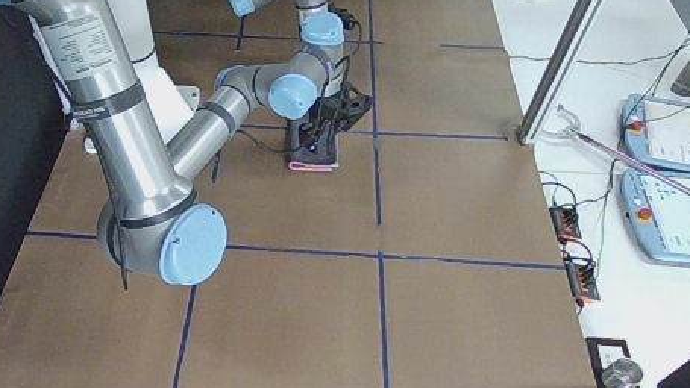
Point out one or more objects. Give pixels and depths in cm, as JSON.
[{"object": "pink towel", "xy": [296, 165], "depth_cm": 139.0}, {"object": "reacher grabber stick", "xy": [573, 131], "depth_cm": 159.4}, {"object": "orange black connector box", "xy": [564, 219], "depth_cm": 137.8}, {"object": "small metal cup", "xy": [621, 376], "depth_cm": 108.1}]
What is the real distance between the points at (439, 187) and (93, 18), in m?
0.94
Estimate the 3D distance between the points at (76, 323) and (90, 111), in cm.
58.6
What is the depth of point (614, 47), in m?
1.86
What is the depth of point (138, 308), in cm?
115.7
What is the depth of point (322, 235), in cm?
126.5
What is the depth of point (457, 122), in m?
1.49
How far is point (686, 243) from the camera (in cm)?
135.1
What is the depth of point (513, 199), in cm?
133.0
